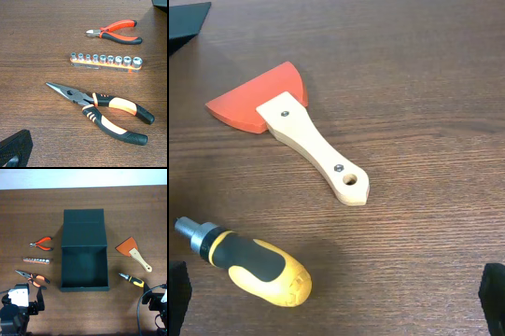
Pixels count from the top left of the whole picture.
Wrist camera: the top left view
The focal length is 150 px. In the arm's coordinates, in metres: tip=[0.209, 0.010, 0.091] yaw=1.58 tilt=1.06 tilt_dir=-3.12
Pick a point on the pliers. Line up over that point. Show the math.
Pliers: at (97, 117)
Spot straight below the gripper: (103, 161)
Offset right in the picture ≈ -0.009 m
Offset up in the picture ≈ 0.048 m
Picture right, in the arm's axes = (cos(yaw), sin(yaw)) = (cos(1.58), sin(1.58)) = (-0.009, 1.000)
Picture up, in the arm's axes = (-sin(yaw), cos(yaw)) = (-1.000, -0.009)
Move = offset right * picture right + offset up * picture up = -0.009 * (-0.009, 1.000) + 0.048 * (-1.000, -0.009) = (-0.048, -0.009) m
Target = tip + move = (0.209, 0.010) + (-0.048, -0.009) = (0.161, 0.001) m
Distance to move = sqrt((-0.048)^2 + (-0.009)^2) = 0.049 m
Already lined up (within 0.02 m)? 0.049 >= 0.02, so no
